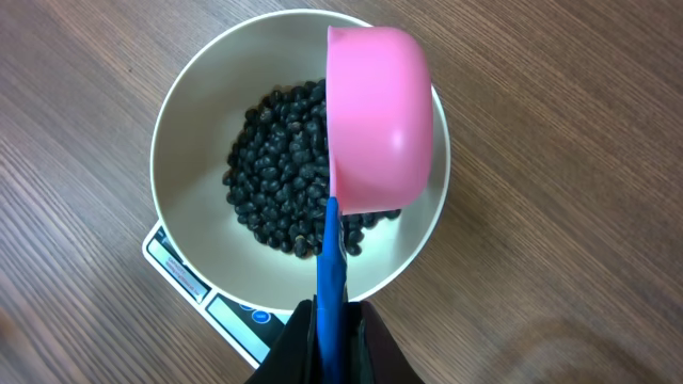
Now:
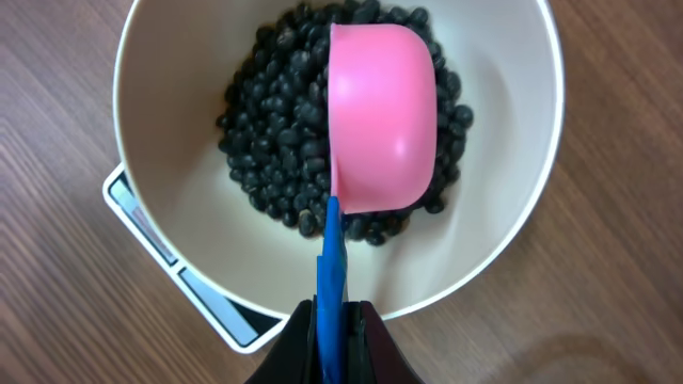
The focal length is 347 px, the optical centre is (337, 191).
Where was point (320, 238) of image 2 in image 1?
[313, 256]
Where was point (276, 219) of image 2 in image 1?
[276, 248]
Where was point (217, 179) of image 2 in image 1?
[228, 225]
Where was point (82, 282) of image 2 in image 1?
[129, 329]
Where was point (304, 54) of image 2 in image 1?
[280, 124]
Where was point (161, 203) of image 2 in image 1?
[187, 242]
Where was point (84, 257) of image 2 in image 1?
[130, 308]
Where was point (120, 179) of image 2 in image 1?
[155, 238]
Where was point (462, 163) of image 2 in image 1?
hidden
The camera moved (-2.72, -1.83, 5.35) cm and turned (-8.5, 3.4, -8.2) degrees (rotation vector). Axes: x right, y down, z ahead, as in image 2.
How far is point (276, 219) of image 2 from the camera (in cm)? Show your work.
In image 1: (276, 248)
Lens distortion: small
Corrected for the turn = (276, 248) rotated by (8.5, -3.4, 8.2) degrees = (251, 186)
Disparity in y = 186 - 219 = -33 px
Pixels from centre = 186 - 191 = -5 px
Depth = (focal length * move down - pixels from centre * move ahead) / disparity = (347 * (-1.83) - (-5) * 5.35) / (-33) = (-635.01 - (-26.75)) / (-33) = -608.26 / (-33) = 18.4 cm
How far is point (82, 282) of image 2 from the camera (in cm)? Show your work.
In image 1: (129, 329)
Lens distortion: small
Corrected for the turn = (129, 329) rotated by (8.5, -3.4, 8.2) degrees = (95, 245)
Disparity in y = 245 - 282 = -37 px
Pixels from centre = 245 - 191 = 54 px
Depth = (focal length * move down - pixels from centre * move ahead) / disparity = (347 * (-1.83) - 54 * 5.35) / (-37) = (-635.01 - 288.9) / (-37) = -923.91 / (-37) = 25.0 cm
